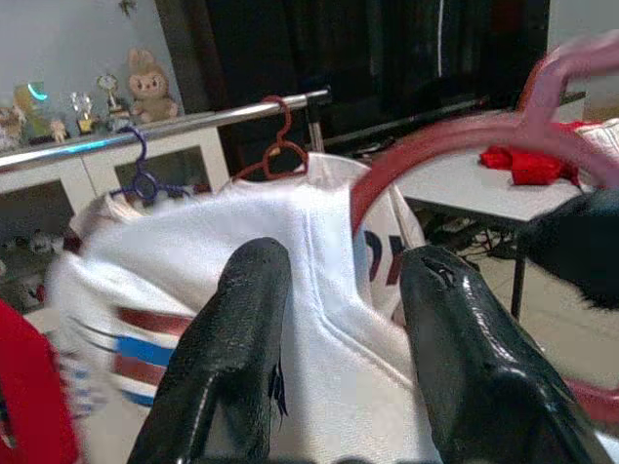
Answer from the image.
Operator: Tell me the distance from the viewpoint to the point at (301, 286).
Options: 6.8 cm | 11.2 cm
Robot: 11.2 cm
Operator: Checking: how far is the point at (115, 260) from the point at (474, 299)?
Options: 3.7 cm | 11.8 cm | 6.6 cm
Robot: 11.8 cm
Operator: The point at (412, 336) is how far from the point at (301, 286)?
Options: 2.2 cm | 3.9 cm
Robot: 3.9 cm
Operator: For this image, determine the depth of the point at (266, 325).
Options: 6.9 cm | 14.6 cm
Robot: 6.9 cm
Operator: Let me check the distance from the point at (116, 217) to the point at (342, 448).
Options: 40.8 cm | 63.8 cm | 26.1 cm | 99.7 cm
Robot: 63.8 cm
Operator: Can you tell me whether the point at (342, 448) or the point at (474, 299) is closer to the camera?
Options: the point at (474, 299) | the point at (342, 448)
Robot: the point at (474, 299)
